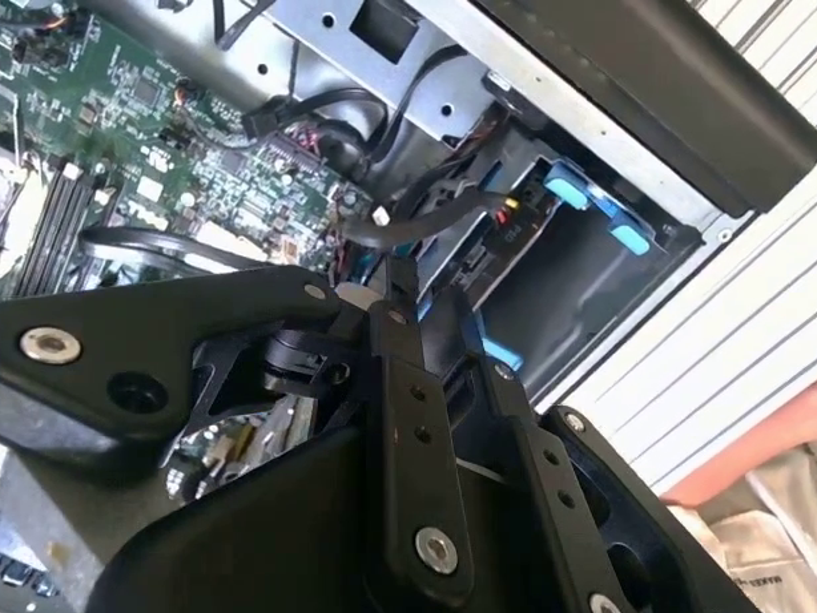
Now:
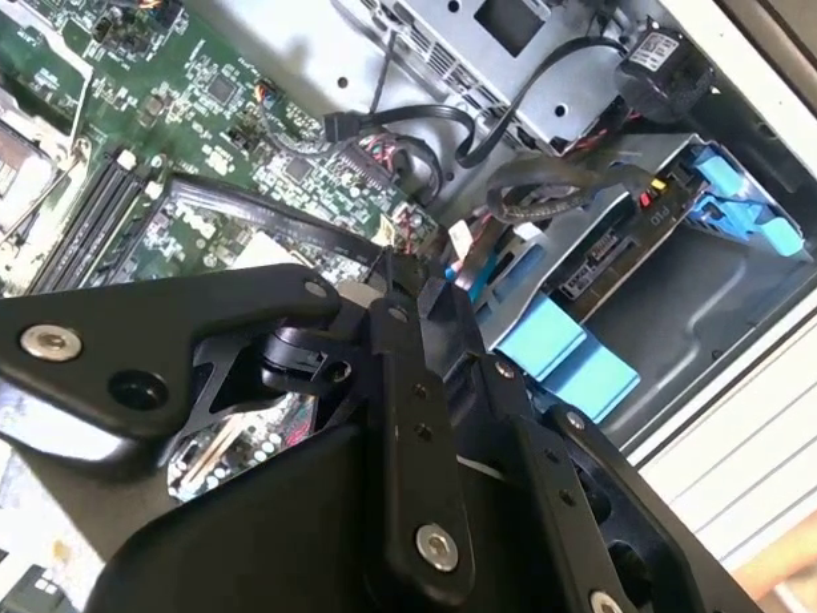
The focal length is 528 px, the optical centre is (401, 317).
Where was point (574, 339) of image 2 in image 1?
hidden
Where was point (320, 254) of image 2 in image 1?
[266, 236]
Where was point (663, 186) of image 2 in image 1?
[515, 205]
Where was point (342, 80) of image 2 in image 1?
[262, 67]
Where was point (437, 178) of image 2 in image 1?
[364, 156]
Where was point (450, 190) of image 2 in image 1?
[382, 163]
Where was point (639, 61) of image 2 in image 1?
[494, 81]
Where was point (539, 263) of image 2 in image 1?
[431, 263]
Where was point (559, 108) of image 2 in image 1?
[445, 108]
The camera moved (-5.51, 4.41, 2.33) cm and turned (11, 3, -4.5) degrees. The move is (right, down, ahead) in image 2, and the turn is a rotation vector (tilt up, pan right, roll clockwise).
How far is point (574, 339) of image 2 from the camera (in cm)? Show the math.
Match in image 1: hidden, so can't triangulate
Depth by eye ≈ 19.7 cm
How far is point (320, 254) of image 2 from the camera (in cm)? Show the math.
Match in image 1: (266, 236)
Lens distortion: small
With the camera's turn undone = (266, 236) rotated by (-11, -3, 4.5) degrees = (241, 326)
Parallax in x = 241 - 320 = -79 px
Pixels from centre = 241 - 401 = -160 px
Depth = (focal length · move right - pixels from centre · move ahead) / parallax = (528 · (-5.51) - (-160) · 2.33) / (-79) = (-2909.28 - (-372.8)) / (-79) = -2536.48 / (-79) = 32.1 cm
